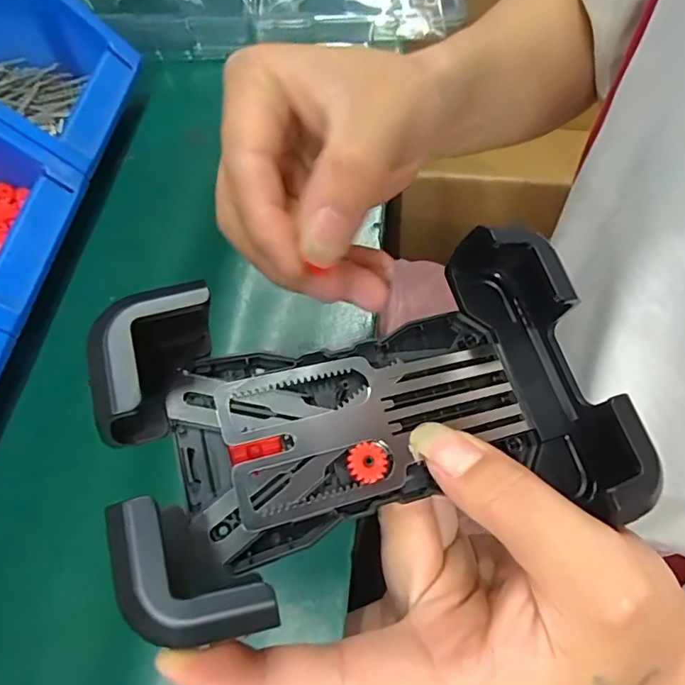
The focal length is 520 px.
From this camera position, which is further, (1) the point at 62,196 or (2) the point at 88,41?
(2) the point at 88,41

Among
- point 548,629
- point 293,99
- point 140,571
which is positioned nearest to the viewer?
point 140,571

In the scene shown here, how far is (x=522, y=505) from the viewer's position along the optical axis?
13.9 centimetres

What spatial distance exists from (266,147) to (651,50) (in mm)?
203

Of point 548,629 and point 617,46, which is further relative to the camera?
point 617,46

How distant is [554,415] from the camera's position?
175 millimetres

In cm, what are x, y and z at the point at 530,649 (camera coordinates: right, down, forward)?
(4.8, 7.7, 13.2)

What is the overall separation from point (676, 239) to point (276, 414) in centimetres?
20.3

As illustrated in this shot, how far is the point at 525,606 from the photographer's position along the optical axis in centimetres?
13.9

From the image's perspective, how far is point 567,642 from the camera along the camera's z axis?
0.430 feet

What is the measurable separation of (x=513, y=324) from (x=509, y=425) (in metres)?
0.04

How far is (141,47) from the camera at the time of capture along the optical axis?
433 mm

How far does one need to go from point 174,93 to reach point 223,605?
0.43 m

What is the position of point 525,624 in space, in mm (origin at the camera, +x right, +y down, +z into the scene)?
(47, 73, 135)

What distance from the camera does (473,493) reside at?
0.473 ft

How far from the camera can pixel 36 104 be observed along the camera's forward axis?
1.339 ft

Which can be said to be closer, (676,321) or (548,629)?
(548,629)

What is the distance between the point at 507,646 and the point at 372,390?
0.252 feet

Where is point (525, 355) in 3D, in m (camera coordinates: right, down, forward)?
(0.064, 0.005, 0.183)

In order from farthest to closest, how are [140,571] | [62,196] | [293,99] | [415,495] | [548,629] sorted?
[62,196]
[293,99]
[415,495]
[548,629]
[140,571]

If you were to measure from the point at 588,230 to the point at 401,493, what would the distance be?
0.23m

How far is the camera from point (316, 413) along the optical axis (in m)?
0.16

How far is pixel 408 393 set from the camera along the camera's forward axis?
16.7 cm
